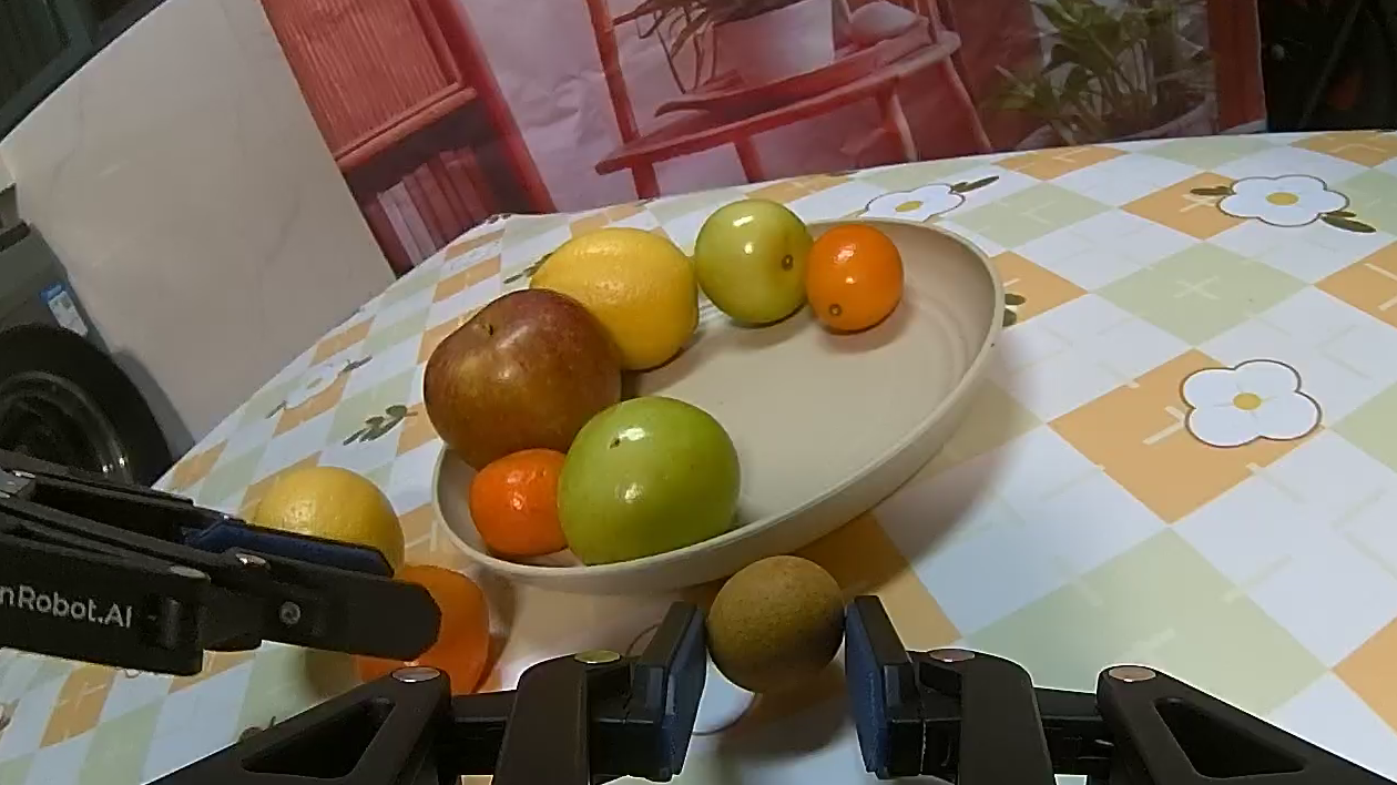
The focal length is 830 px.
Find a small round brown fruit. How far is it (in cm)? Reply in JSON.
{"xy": [777, 617], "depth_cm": 14.2}
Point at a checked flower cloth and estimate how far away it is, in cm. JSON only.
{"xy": [1313, 450], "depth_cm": 17.6}
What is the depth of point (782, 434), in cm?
25.9
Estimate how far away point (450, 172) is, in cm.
86.0
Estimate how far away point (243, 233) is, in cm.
109.5
